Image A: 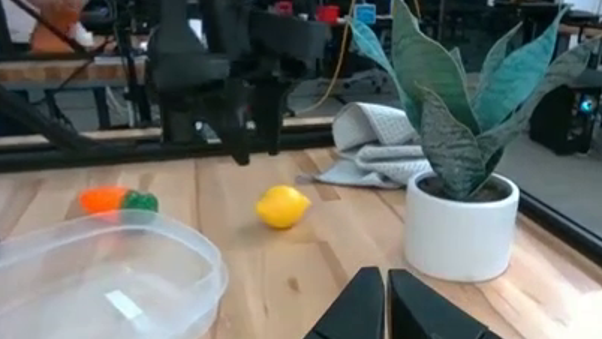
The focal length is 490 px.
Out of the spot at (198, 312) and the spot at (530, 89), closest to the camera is the spot at (198, 312).
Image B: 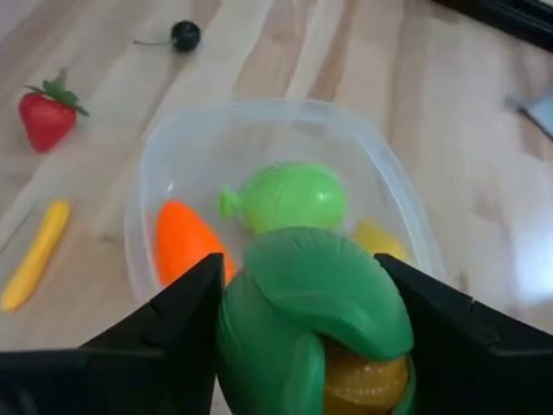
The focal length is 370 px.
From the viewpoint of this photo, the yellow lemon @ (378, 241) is 23cm away.
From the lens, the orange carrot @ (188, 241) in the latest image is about 20cm away.
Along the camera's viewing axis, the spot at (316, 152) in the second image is 29cm out.
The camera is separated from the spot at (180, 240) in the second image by 20cm.
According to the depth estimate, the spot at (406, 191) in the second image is 24cm from the camera.
